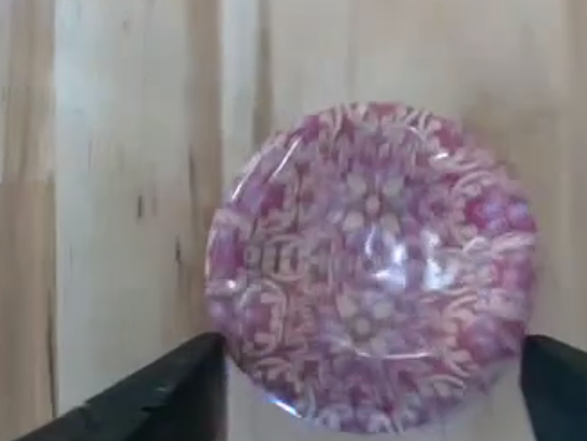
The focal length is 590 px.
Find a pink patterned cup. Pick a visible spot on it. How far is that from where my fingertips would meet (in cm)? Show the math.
Where the fingertips would meet: pixel (376, 375), depth ≈ 11.0 cm
Pink patterned cup: pixel (373, 240), depth ≈ 10.3 cm
Ahead = object depth − fingertip depth = 10.3 − 11.0 = -0.7 cm
Right of the fingertips ≈ -0.1 cm
Down from the fingertips ≈ -2.5 cm
Distance = √(ahead² + right² + down²) = √((-0.7)² + (-0.1)² + (-2.5)²) = 2.6 cm
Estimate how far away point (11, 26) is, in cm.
13.8
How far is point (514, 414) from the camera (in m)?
0.13
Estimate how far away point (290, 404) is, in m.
0.10
